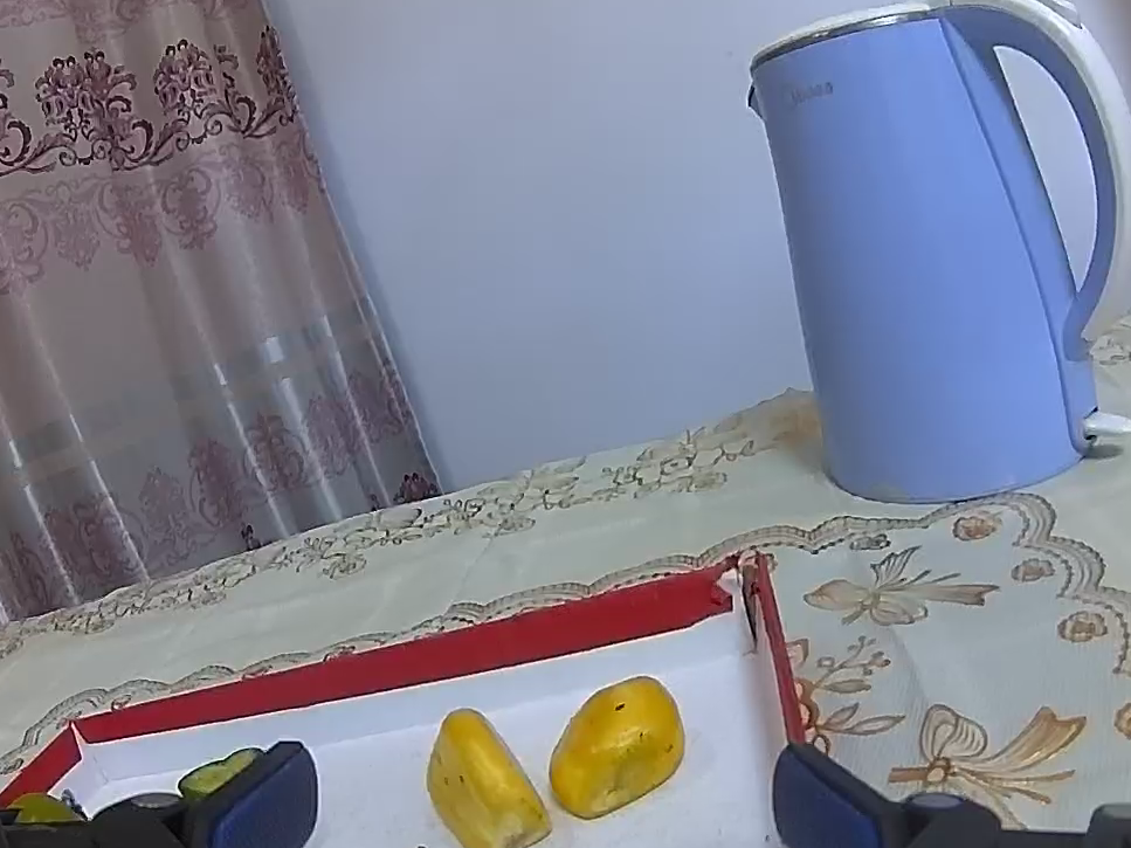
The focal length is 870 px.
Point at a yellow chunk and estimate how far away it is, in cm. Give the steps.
Location: (619, 749)
Edge pixels: (549, 779), (679, 714)
Size in pixels = √((679 - 549)² + (779 - 714)²) = 145 px
True size ≈ 4.3 cm
Distance = focal length · true size / size in pixels = 870 · 4.3 / 145 = 25.8 cm
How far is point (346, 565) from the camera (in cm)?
57.3
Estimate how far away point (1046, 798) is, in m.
0.19
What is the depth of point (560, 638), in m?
0.32
